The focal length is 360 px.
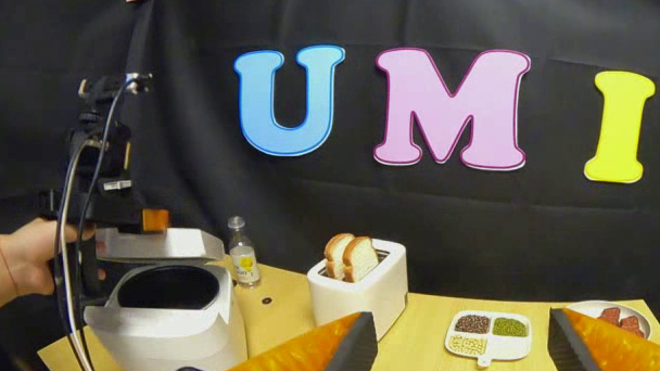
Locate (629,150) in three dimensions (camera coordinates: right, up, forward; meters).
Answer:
(0.658, 0.082, 0.565)

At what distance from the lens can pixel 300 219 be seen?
38.14 inches

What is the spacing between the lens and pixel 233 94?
0.95m

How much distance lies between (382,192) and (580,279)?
564mm

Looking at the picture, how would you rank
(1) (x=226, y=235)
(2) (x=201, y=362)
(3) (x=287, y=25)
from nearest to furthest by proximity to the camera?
(2) (x=201, y=362) < (3) (x=287, y=25) < (1) (x=226, y=235)

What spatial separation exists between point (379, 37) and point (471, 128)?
1.111 ft

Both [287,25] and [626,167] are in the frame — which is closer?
[626,167]

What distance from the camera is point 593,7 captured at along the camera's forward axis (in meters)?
0.52

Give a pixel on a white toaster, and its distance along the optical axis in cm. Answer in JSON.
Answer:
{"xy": [363, 291], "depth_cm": 55.4}

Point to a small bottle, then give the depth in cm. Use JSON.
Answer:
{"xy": [239, 267], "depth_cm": 81.5}

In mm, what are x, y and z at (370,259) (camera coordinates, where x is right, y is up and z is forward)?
(69, -154, 629)

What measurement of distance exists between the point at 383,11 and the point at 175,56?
2.146 ft

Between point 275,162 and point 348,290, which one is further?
point 275,162

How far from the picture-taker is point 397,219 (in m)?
0.85

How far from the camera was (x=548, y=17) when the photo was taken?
58.1 cm

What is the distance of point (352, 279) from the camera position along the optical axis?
583 millimetres

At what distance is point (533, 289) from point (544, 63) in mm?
634

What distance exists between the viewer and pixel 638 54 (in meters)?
0.50

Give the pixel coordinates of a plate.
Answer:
(617, 319)

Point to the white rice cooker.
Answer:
[166, 332]

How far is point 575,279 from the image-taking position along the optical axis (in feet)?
2.23
